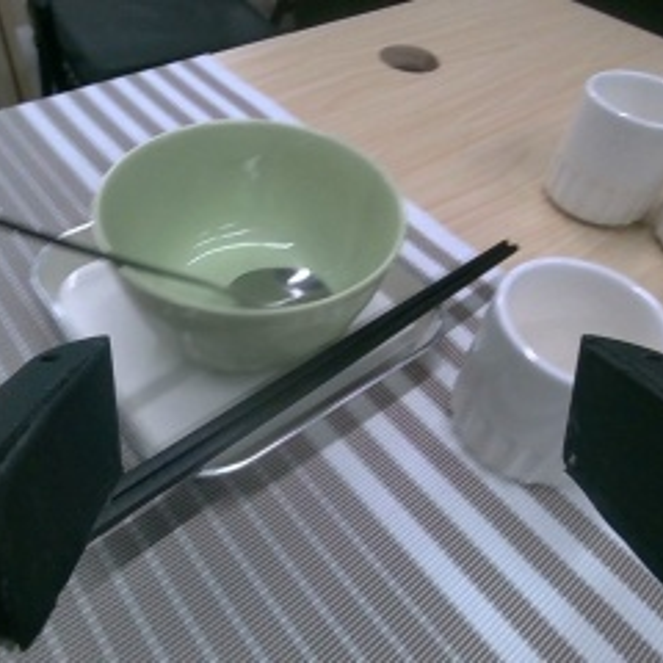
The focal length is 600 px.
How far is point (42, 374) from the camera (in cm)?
8.3
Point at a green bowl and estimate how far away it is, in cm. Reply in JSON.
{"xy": [238, 197], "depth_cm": 29.0}
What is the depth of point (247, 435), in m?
0.223
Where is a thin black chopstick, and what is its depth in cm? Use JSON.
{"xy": [183, 457], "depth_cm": 21.3}
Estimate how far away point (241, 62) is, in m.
0.459
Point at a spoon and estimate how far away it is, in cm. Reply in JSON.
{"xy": [269, 285], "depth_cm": 26.4}
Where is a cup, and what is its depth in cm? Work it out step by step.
Pixel: (562, 296)
Edge pixels: (466, 450), (628, 280)
Span in pixels = sqrt((628 - 466)**2 + (450 - 280)**2) = 235 px
Physical span ~ 8.8 cm
Distance from the camera = focal length * physical span / span in pixels = 600 * 8.8 / 235 = 22.5 cm
